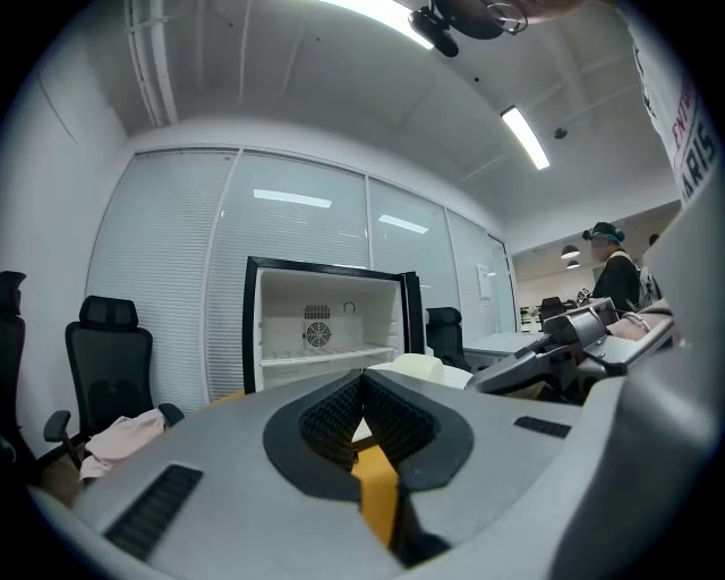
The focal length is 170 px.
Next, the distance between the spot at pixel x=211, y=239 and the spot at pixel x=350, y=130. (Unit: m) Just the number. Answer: 1.70
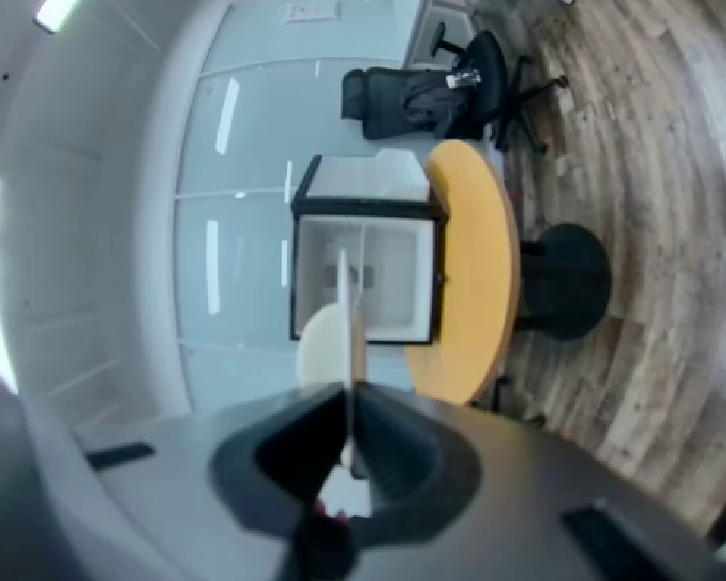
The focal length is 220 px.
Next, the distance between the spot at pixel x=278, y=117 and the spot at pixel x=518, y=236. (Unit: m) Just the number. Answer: 1.68
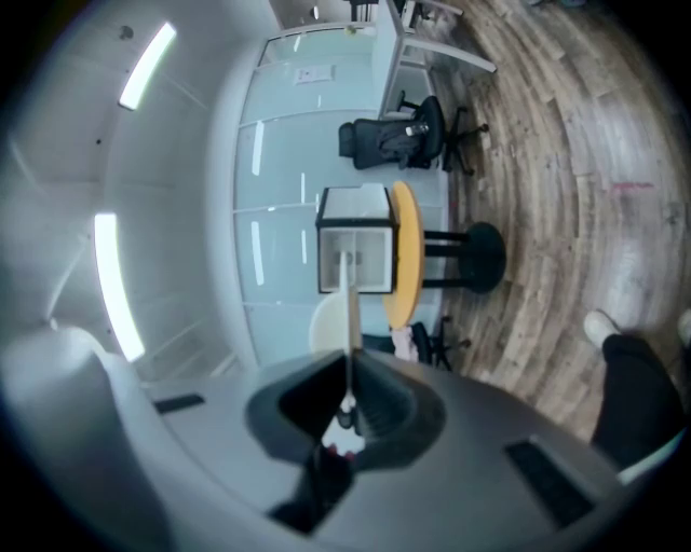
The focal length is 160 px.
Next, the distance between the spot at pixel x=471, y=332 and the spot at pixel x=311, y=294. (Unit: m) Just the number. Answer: 1.53
